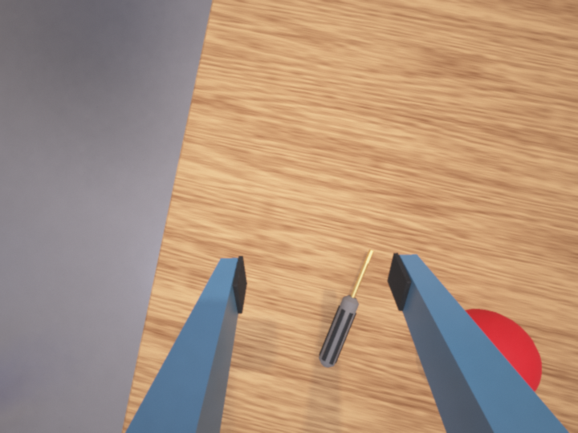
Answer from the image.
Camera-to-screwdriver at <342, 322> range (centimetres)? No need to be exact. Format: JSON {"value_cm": 21}
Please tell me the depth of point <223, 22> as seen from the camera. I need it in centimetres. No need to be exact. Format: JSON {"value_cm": 22}
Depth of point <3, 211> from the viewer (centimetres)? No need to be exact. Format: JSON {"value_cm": 94}
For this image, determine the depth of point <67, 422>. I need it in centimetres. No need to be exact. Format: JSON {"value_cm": 94}
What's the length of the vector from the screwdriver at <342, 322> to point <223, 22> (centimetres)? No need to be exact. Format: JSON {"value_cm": 24}
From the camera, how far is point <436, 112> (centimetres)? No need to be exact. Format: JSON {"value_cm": 22}
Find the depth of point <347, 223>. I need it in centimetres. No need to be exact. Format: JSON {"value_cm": 22}
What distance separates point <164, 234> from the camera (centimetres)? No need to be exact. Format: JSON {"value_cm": 23}
